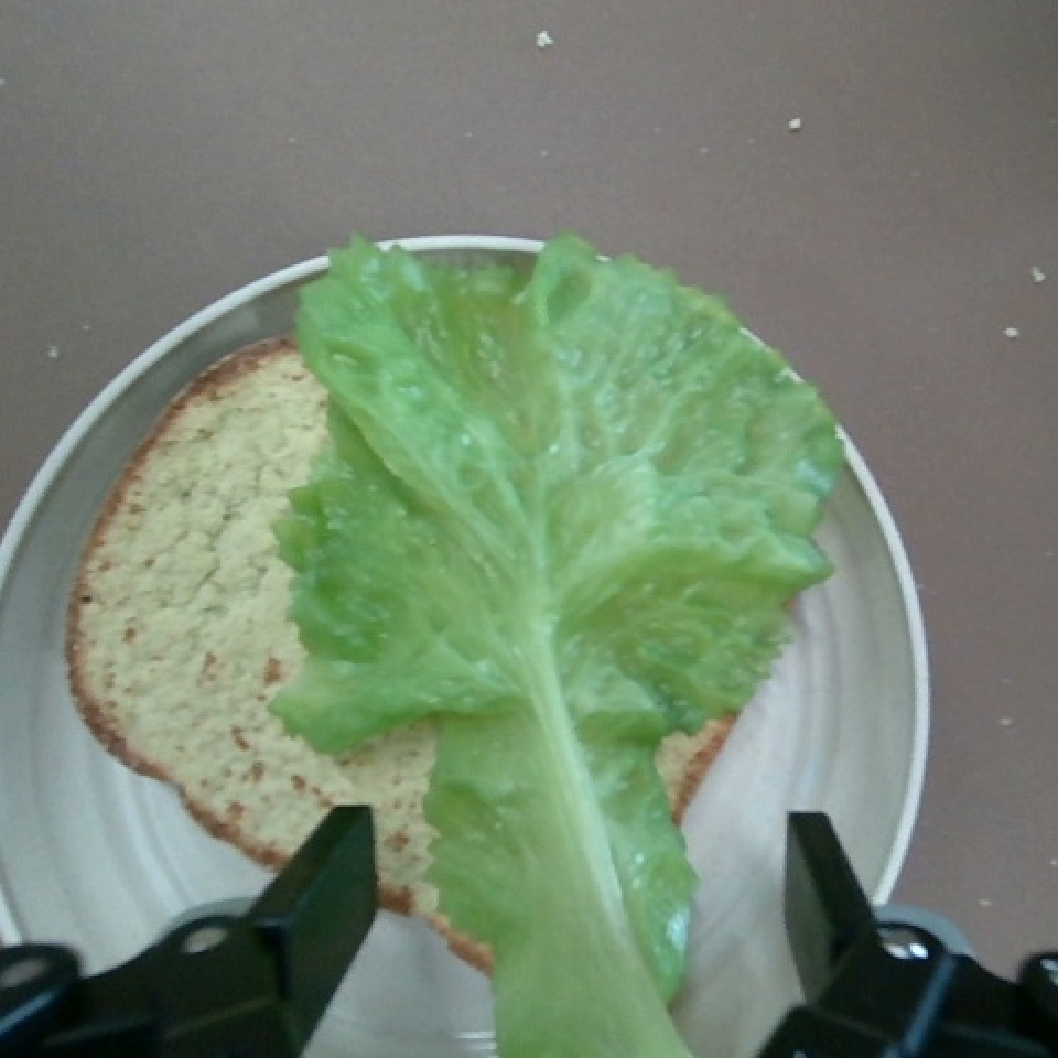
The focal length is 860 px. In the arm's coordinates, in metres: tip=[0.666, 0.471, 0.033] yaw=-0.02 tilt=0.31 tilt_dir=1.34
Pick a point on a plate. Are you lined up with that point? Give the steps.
Plate: at (91, 854)
Where the gripper would land: (586, 843)
Error right in the image: about -0.106 m
Error up in the image: about -0.005 m
Image right, in the arm's axes = (cos(yaw), sin(yaw)) = (cos(-0.02), sin(-0.02)) = (1.000, -0.020)
Image up, in the arm's axes = (-sin(yaw), cos(yaw)) = (0.020, 1.000)
Move = error right * image right + error up * image up = -0.106 * (1.000, -0.020) + (-0.005) * (0.020, 1.000) = (-0.106, -0.003) m
New position = tip + move = (0.666, 0.471) + (-0.106, -0.003) = (0.560, 0.468) m
Distance to move = sqrt((-0.106)^2 + (-0.003)^2) = 0.106 m
Lined up (within 0.02 m)? 0.106 >= 0.02, so no
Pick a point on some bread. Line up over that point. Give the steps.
Bread: at (184, 644)
Where the gripper would land: (586, 843)
Error right in the image: about -0.084 m
Error up in the image: about 0.038 m
Image right, in the arm's axes = (cos(yaw), sin(yaw)) = (cos(-0.02), sin(-0.02)) = (1.000, -0.020)
Image up, in the arm's axes = (-sin(yaw), cos(yaw)) = (0.020, 1.000)
Move = error right * image right + error up * image up = -0.084 * (1.000, -0.020) + 0.038 * (0.020, 1.000) = (-0.083, 0.040) m
New position = tip + move = (0.666, 0.471) + (-0.083, 0.040) = (0.583, 0.511) m
Distance to move = sqrt((-0.083)^2 + 0.040^2) = 0.092 m
Lined up before moving (within 0.02 m)? 0.092 >= 0.02, so no
